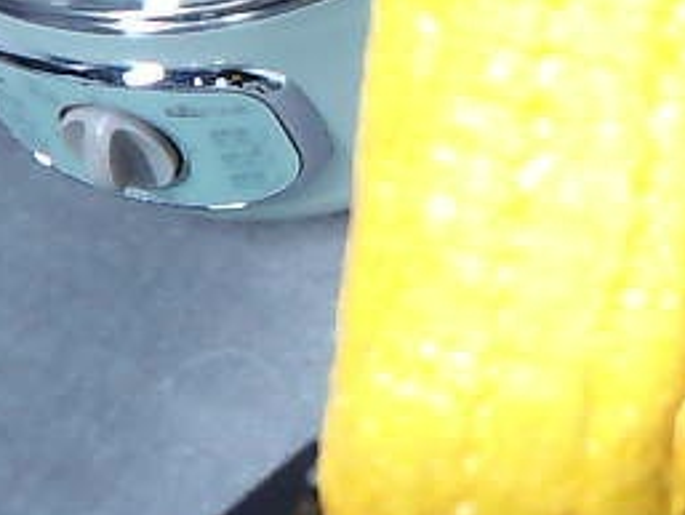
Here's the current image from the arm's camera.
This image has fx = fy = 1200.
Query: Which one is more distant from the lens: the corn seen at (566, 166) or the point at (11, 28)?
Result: The point at (11, 28)
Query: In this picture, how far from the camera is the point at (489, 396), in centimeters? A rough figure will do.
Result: 10cm
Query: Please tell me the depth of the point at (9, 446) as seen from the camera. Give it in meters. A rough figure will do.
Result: 0.46m
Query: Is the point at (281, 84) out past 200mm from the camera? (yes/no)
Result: Yes
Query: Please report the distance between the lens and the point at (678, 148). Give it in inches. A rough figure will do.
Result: 4in
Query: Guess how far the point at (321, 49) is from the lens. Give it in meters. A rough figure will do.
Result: 0.35m
